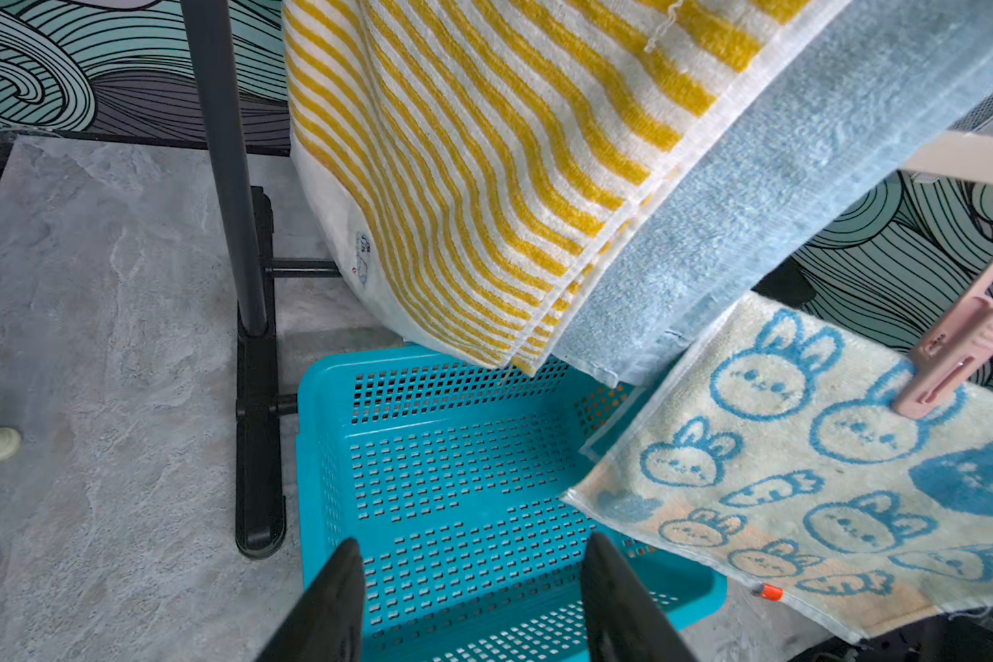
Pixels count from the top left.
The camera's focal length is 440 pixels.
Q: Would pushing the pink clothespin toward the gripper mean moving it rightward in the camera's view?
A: No
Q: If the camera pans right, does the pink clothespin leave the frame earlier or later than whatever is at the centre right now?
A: Later
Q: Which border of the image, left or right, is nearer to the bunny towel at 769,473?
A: Right
